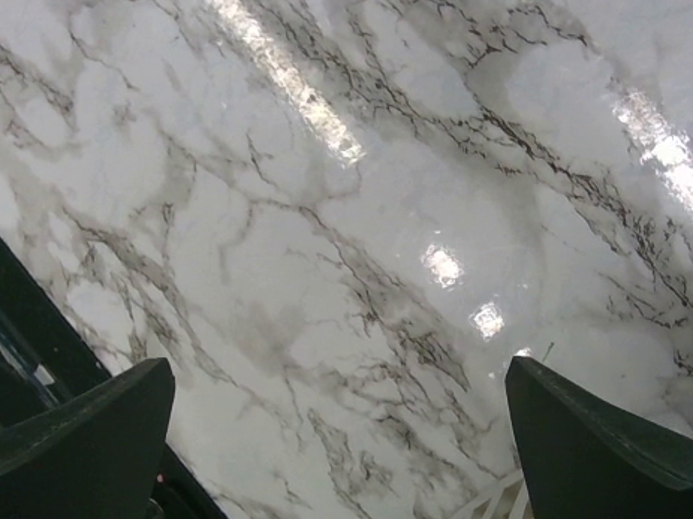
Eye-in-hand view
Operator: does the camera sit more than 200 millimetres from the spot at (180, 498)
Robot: yep
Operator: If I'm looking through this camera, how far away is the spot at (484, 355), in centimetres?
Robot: 31.2 centimetres, roughly.
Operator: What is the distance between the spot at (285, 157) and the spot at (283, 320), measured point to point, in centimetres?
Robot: roughly 9.5 centimetres
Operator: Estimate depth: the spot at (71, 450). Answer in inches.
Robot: The depth is 3.8 inches.
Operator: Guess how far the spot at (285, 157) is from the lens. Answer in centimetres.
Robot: That's 32.2 centimetres.
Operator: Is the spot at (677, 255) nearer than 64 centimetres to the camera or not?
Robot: yep
